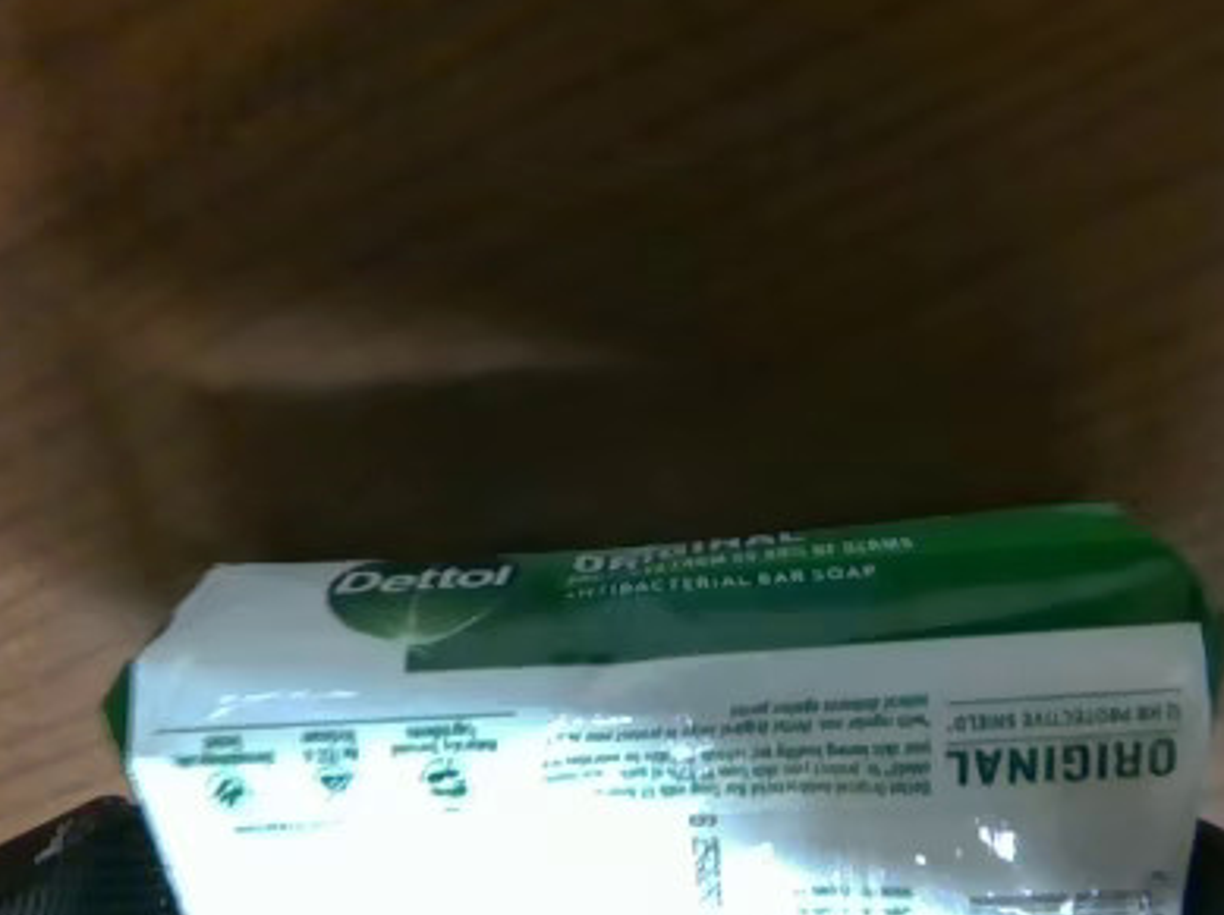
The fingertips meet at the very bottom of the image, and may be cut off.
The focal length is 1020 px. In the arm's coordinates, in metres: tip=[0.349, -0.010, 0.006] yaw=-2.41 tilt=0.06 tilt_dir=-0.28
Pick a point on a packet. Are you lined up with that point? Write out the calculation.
Packet: at (700, 812)
Where the gripper would land: (637, 895)
Error right in the picture ~ 0.005 m
Error up in the picture ~ 0.017 m
Picture right, in the arm's axes = (cos(yaw), sin(yaw)) = (cos(-2.41), sin(-2.41)) = (-0.744, -0.668)
Picture up, in the arm's axes = (-sin(yaw), cos(yaw)) = (0.668, -0.744)
Move = error right * picture right + error up * picture up = 0.005 * (-0.744, -0.668) + 0.017 * (0.668, -0.744) = (0.008, -0.016) m
New position = tip + move = (0.349, -0.010) + (0.008, -0.016) = (0.357, -0.026) m
Distance to move = sqrt(0.008**2 + (-0.016)**2) = 0.018 m
Lined up (within 0.02 m)? 0.018 < 0.02, so yes
